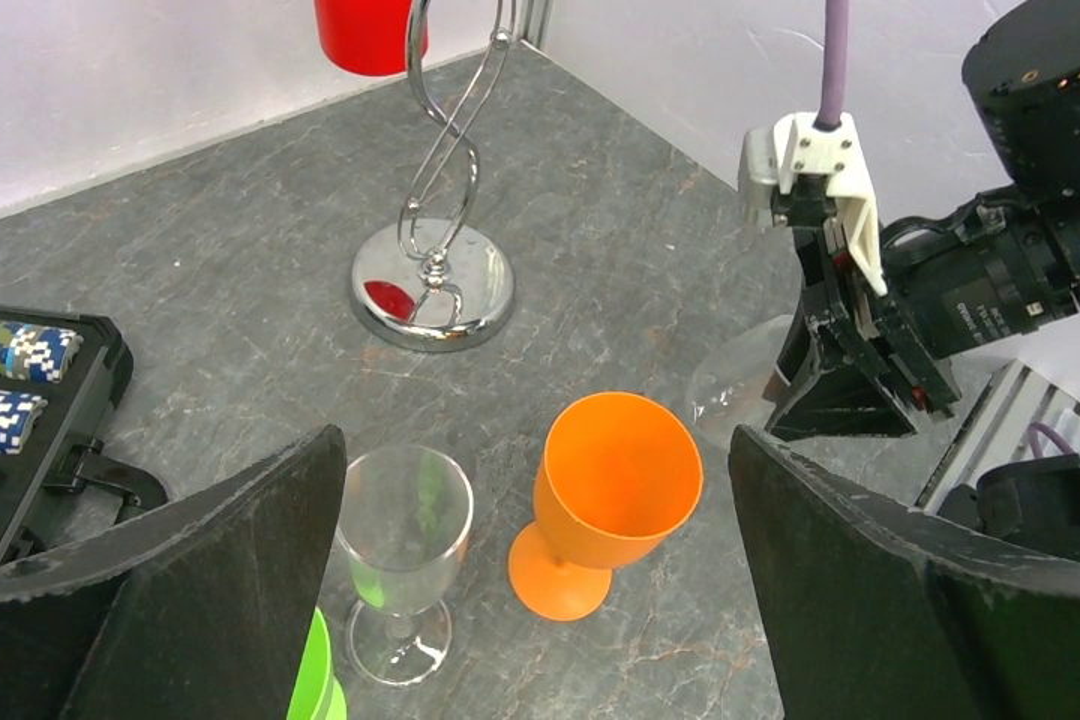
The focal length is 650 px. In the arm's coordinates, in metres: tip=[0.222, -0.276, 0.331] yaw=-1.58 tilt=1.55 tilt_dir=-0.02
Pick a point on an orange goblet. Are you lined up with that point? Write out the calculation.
Orange goblet: at (621, 465)
Going straight down, the gripper lands at: (454, 707)
Error right in the image: about 0.082 m
Error up in the image: about 0.110 m
Image right, in the arm's axes = (cos(yaw), sin(yaw)) = (cos(-1.58), sin(-1.58)) = (-0.009, -1.000)
Image up, in the arm's axes = (-sin(yaw), cos(yaw)) = (1.000, -0.009)
Move = error right * image right + error up * image up = 0.082 * (-0.009, -1.000) + 0.110 * (1.000, -0.009) = (0.109, -0.083) m
New position = tip + move = (0.222, -0.276) + (0.109, -0.083) = (0.331, -0.359) m
Distance to move = sqrt(0.109^2 + (-0.083)^2) = 0.137 m
Lined up (within 0.02 m)? 0.137 >= 0.02, so no
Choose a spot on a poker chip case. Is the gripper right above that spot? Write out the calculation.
Poker chip case: at (60, 465)
Going straight down, the gripper lands at: (454, 707)
Error right in the image: about -0.251 m
Error up in the image: about 0.117 m
Image right, in the arm's axes = (cos(yaw), sin(yaw)) = (cos(-1.58), sin(-1.58)) = (-0.009, -1.000)
Image up, in the arm's axes = (-sin(yaw), cos(yaw)) = (1.000, -0.009)
Move = error right * image right + error up * image up = -0.251 * (-0.009, -1.000) + 0.117 * (1.000, -0.009) = (0.119, 0.250) m
New position = tip + move = (0.222, -0.276) + (0.119, 0.250) = (0.341, -0.026) m
Distance to move = sqrt(0.119^2 + 0.250^2) = 0.277 m
Lined up (within 0.02 m)? 0.277 >= 0.02, so no
